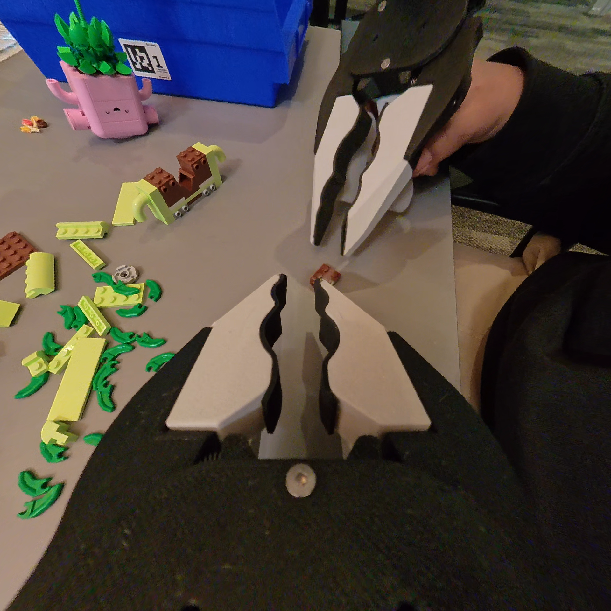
> Of pixel 578,467 and pixel 440,399, which one is farther from the camera? Return JSON.
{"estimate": "pixel 578,467"}
> Find the depth of pixel 63,369. Give it in centimetres. Return JSON.
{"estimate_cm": 15.9}
> Give the depth of pixel 240,365 relative to the camera. Give it in centimetres. Return JSON.
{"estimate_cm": 8.0}
> I need to know which is nearer the camera, pixel 26,474 or pixel 603,221. Return JSON.
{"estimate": "pixel 26,474"}
> I'd like the distance from the camera to pixel 78,112. Give it in centimetres. Return JSON.
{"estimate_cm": 22.6}
> Measure pixel 26,474 to pixel 578,467, straight line. Give it in centimetres. Return JSON.
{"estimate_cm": 27.0}
> Determine the distance from pixel 78,112 to pixel 63,369. Give it in centimetres. Return JSON.
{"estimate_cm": 22.6}
